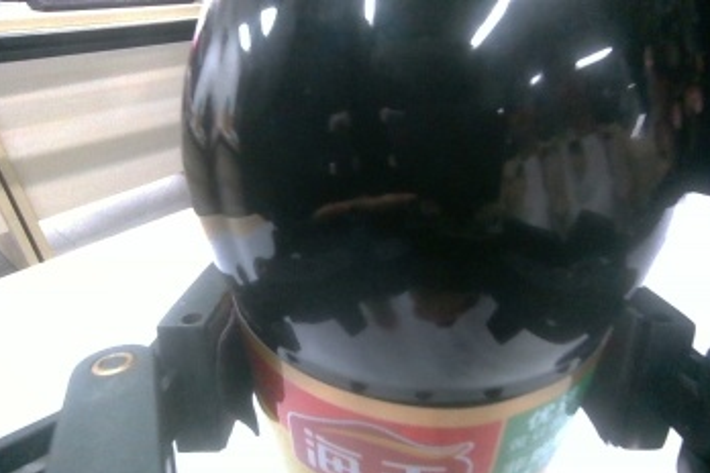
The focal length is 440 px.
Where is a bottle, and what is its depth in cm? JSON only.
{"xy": [437, 145], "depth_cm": 4.7}
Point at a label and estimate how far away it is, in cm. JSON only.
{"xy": [362, 443], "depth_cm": 6.9}
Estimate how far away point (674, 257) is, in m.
0.303
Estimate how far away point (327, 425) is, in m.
0.069
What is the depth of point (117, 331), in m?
0.241
